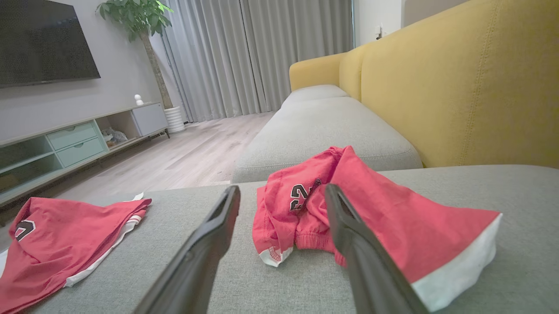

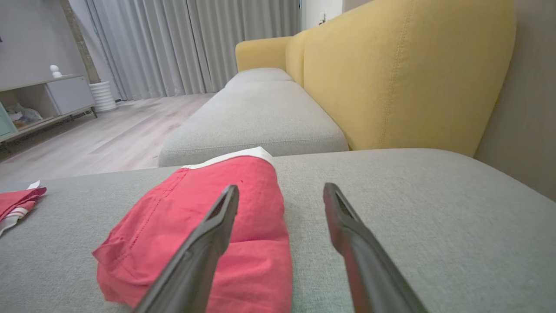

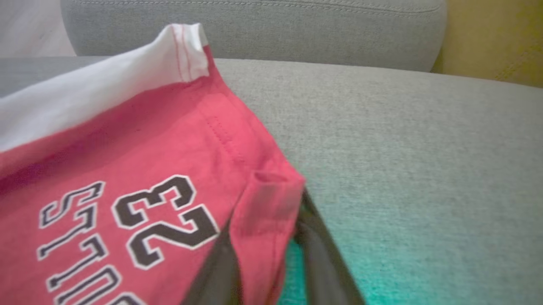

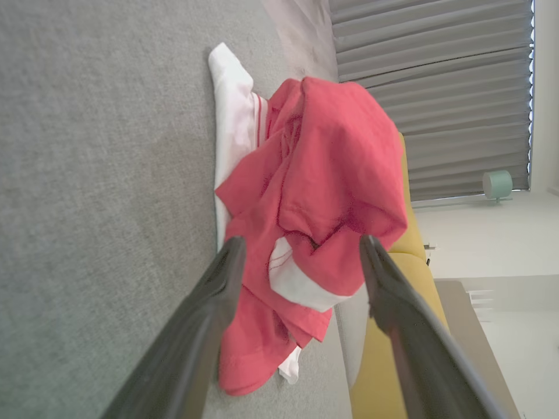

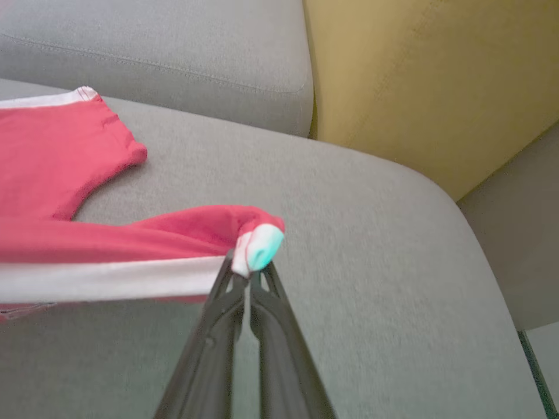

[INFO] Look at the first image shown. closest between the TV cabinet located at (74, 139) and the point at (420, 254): The point at (420, 254)
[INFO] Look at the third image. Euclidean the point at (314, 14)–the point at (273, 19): 0.051 metres
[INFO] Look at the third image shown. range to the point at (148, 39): 0.275 metres
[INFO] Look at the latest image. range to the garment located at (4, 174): 0.203 metres
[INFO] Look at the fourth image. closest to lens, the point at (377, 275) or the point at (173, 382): The point at (173, 382)
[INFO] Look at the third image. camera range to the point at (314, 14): 0.252 metres
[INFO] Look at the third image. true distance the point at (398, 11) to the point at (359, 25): 0.049 metres
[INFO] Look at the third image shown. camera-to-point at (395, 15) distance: 0.251 metres
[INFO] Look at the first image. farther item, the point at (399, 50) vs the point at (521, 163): The point at (399, 50)
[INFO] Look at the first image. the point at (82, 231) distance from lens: 0.338 metres
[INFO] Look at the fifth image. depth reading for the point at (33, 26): 0.425 metres
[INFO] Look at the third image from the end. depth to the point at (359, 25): 0.258 metres
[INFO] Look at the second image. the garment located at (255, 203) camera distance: 0.202 metres
